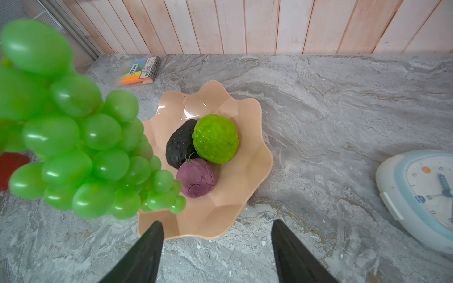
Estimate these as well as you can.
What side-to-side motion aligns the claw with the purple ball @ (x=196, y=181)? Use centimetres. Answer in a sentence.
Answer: With respect to the gripper tips, the lateral displacement of the purple ball @ (x=196, y=181) is 3.2 centimetres to the left.
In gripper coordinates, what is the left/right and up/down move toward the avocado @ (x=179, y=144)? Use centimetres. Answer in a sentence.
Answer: To center the avocado @ (x=179, y=144) on the tool axis, the gripper moves 6.6 centimetres to the left and 3.9 centimetres down.
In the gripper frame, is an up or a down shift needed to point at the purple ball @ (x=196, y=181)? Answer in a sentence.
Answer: In the tool frame, pointing straight at the purple ball @ (x=196, y=181) requires the gripper to move down.
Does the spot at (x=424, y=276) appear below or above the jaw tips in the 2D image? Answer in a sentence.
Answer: The spot at (x=424, y=276) appears below the jaw tips in the 2D image.
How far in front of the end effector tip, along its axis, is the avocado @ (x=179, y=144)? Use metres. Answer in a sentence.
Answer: The avocado @ (x=179, y=144) lies ahead of the gripper tips, along the gripper axis, by 0.174 metres.
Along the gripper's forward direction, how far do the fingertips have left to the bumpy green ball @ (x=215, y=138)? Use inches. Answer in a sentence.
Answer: The approach-axis offset between the TCP and the bumpy green ball @ (x=215, y=138) is 5.8 inches.
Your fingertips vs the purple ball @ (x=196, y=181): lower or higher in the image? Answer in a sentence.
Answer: In the image, the fingertips appear lower than the purple ball @ (x=196, y=181).
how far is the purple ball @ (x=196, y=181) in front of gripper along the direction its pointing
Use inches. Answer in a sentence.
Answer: The purple ball @ (x=196, y=181) lies ahead of the gripper tips, along the gripper axis, by 4.6 inches.
